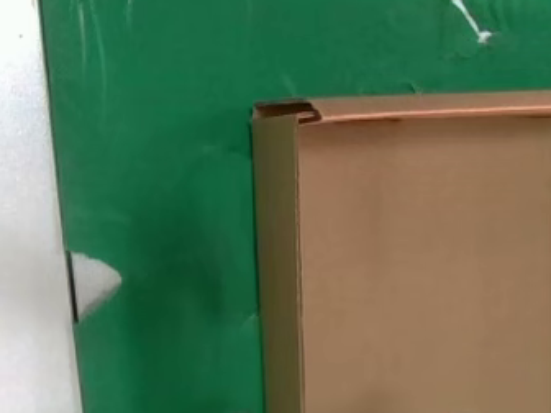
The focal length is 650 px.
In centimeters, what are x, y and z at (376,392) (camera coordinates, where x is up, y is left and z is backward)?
(-8.0, -4.3, -27.3)

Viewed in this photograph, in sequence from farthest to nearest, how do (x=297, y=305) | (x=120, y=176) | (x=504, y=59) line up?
(x=504, y=59)
(x=120, y=176)
(x=297, y=305)

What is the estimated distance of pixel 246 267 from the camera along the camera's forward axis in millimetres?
249

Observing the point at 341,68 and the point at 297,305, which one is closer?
the point at 297,305

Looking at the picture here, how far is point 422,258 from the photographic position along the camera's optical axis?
0.894 feet

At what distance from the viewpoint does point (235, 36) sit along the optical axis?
0.777ft

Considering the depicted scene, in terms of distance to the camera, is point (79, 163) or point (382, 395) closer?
point (79, 163)

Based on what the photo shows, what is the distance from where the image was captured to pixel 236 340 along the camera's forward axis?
25.1 centimetres

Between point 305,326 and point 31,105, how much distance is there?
13.1 centimetres

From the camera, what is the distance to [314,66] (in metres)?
0.247

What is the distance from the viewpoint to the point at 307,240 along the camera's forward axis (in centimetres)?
25.4

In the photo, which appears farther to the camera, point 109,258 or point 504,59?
point 504,59

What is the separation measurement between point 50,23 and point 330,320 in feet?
0.499

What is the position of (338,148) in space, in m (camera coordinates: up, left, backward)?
(0.023, -0.025, -0.254)

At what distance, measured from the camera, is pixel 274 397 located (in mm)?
245

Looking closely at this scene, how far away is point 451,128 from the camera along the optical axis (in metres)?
0.269

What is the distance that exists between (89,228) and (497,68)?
180 millimetres

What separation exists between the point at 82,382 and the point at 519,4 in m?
0.234

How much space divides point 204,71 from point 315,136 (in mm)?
49

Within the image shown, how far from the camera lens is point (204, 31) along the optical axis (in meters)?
0.234

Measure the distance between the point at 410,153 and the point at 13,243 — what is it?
6.10 inches

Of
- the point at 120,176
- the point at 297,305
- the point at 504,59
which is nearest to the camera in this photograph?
the point at 297,305

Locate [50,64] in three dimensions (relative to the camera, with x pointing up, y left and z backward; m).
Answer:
(0.048, 0.076, -0.220)
